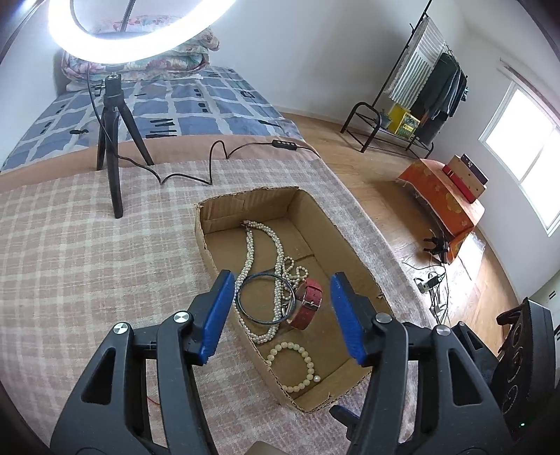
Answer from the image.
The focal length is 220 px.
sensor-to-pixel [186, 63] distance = 71.9 cm.
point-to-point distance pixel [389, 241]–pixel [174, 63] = 135.9 cm.
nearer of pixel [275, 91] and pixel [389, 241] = Pixel [389, 241].
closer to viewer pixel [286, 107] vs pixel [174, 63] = Pixel [174, 63].
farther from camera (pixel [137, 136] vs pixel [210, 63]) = Pixel [210, 63].
